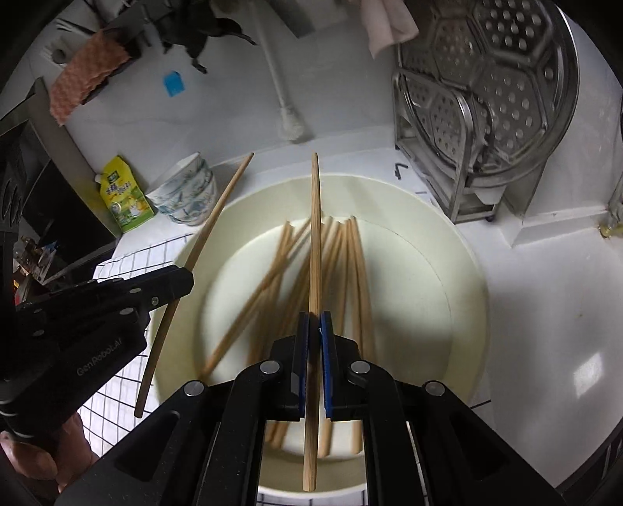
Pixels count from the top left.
what is distance between the surface at <181, 163> and the surface at <228, 89>
[cm] Just the number.
Answer: 16.0
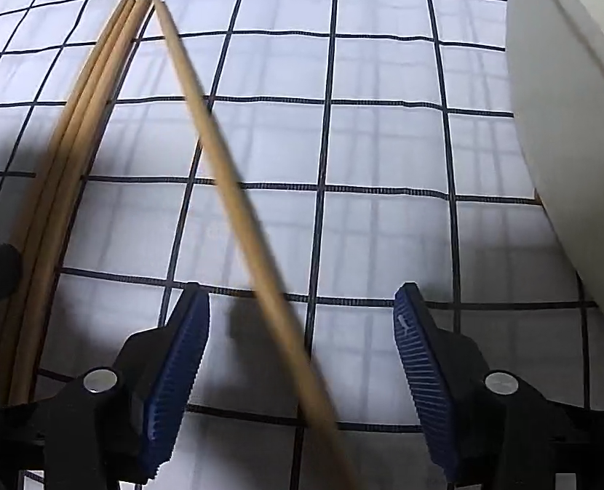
what is distance between the surface at <347, 9> and the surface at <386, 450>
[cm] Just the number.
Answer: 18.4
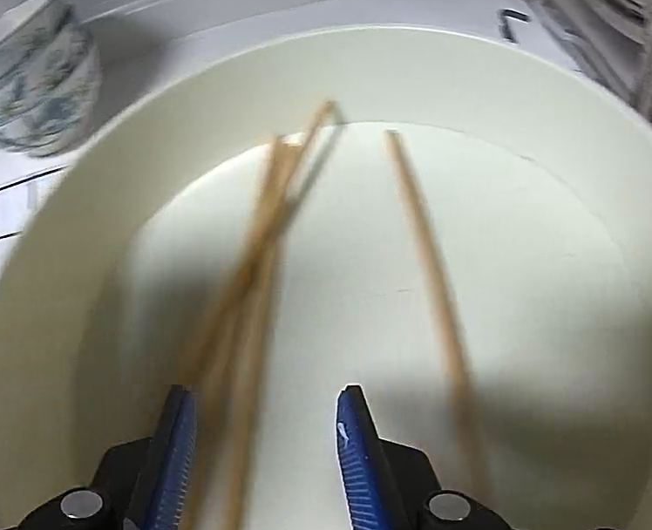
what is distance between the surface at <197, 26> and the surface at <383, 326>
[cm] Just the number.
Answer: 33.1
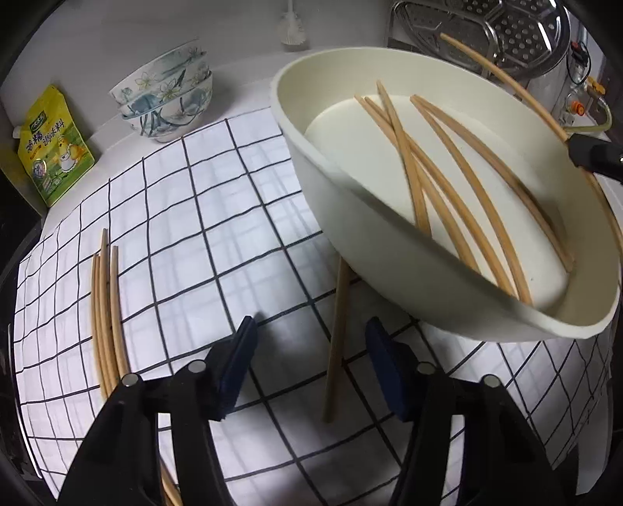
what is distance between the surface at <307, 429> and the surface at <298, 347>
[cm] Just the number.
Answer: 4.6
